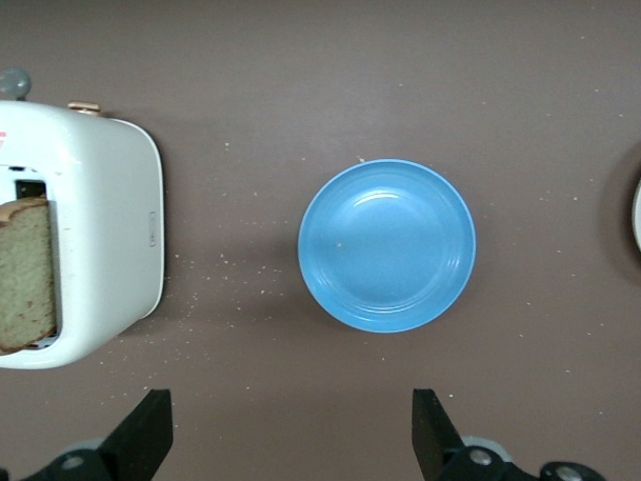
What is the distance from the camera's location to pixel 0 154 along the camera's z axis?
0.311 metres

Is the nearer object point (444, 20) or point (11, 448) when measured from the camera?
point (444, 20)

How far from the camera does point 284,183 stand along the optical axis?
0.472m

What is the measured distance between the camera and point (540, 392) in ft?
1.655

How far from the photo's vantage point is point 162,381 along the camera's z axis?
1.676ft

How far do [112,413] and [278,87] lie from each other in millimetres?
455

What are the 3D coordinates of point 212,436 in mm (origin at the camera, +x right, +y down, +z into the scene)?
(-140, 253, 522)

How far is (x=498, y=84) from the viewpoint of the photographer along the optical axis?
0.451m

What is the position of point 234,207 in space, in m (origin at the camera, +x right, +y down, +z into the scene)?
(-0.101, -0.038, 0.476)

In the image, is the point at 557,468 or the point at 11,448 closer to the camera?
the point at 557,468

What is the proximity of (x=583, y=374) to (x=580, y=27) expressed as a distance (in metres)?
0.403

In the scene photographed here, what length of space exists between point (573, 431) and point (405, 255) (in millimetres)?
318

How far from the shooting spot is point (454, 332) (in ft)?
1.623

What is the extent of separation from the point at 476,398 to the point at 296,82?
1.438 feet

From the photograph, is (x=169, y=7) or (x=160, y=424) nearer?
(x=160, y=424)

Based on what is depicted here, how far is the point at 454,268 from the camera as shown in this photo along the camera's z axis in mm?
467

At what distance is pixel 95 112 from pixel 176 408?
1.200 ft

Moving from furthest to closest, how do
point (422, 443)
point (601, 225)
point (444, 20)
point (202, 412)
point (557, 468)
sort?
point (202, 412), point (601, 225), point (444, 20), point (422, 443), point (557, 468)

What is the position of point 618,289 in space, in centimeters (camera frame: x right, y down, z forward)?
(35.6, 5.9, 48.3)

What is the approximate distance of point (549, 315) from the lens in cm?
48.9

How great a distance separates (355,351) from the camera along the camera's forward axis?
1.643ft

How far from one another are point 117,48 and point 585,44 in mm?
516

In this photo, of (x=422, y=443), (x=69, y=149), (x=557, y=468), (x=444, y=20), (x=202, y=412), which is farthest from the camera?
(x=202, y=412)
